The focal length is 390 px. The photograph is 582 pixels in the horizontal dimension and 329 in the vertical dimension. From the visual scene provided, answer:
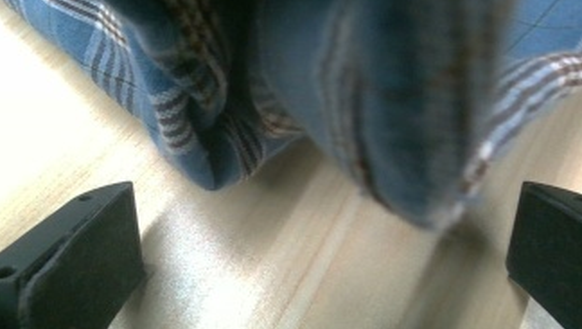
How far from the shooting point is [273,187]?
0.352ft

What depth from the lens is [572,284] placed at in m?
0.071

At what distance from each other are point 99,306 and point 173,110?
0.038m

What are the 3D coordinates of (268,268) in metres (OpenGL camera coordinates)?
(-0.006, -0.026, -0.097)

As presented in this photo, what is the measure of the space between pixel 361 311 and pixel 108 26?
0.310 feet

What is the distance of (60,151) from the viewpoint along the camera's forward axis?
0.111m

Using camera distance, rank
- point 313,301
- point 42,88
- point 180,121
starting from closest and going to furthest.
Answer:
point 180,121, point 313,301, point 42,88

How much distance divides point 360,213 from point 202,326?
1.91 inches

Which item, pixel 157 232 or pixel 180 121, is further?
pixel 157 232

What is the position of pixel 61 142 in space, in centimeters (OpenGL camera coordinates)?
(-6.7, 0.6, -11.2)

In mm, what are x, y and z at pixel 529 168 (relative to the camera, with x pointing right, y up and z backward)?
(68, -1, -111)

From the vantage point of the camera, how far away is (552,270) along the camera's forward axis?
75mm

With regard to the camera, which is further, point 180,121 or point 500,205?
point 500,205

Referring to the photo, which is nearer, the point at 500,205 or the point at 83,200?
the point at 83,200

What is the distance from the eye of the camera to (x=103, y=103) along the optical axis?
0.119m

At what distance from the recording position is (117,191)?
78 millimetres

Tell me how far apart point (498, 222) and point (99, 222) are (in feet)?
0.316

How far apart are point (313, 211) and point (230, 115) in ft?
0.123

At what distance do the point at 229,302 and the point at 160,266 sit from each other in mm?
20

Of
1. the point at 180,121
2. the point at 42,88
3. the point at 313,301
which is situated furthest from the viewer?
the point at 42,88

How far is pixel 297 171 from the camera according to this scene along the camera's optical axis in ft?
0.360

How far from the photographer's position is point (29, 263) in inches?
2.20

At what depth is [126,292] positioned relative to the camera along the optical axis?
0.288 feet
